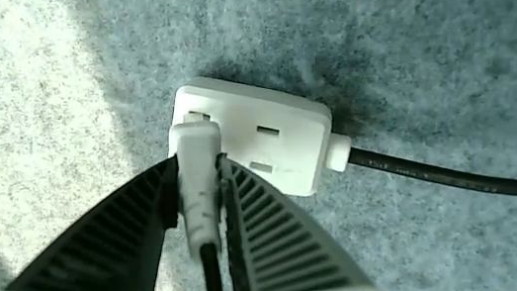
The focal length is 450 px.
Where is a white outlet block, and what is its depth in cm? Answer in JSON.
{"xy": [278, 148], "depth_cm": 15.1}
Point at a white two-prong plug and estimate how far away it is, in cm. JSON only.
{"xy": [196, 187], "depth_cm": 11.9}
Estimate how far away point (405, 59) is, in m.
0.135
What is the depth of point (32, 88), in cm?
15.6
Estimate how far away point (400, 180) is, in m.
0.153
